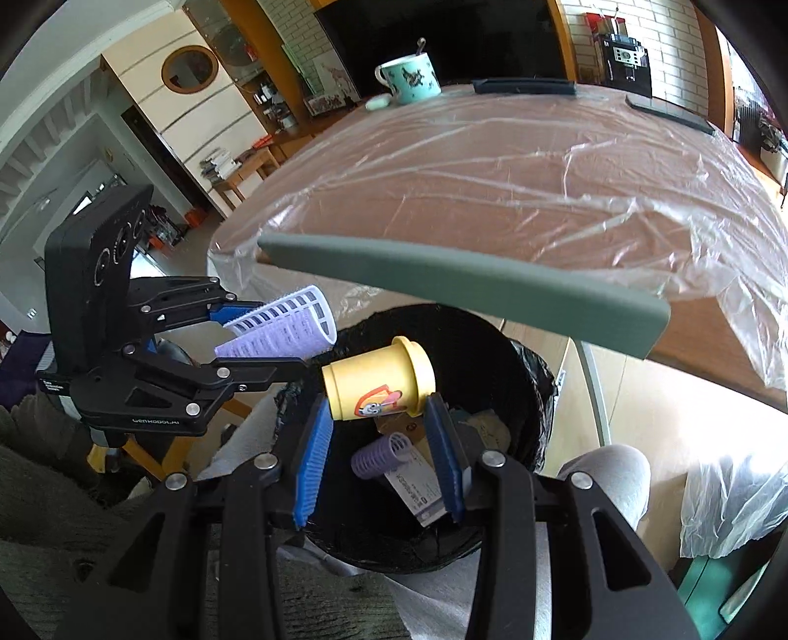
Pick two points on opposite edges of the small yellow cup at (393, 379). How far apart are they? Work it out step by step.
Physical span ≈ 4.3 cm
Endpoints: (327, 395), (432, 370)
Apparent span = √((432 − 327)² + (395 − 370)²) = 108 px
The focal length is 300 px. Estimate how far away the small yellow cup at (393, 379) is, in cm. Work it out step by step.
Depth = focal length × physical span ÷ apparent span = 300 × 4.3 ÷ 108 = 11.9 cm
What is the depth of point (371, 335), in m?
0.306
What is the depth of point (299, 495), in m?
0.068
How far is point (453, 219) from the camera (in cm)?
18.9
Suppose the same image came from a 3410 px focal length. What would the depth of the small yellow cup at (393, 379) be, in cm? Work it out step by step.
Depth = focal length × physical span ÷ apparent span = 3410 × 4.3 ÷ 108 = 135.8 cm
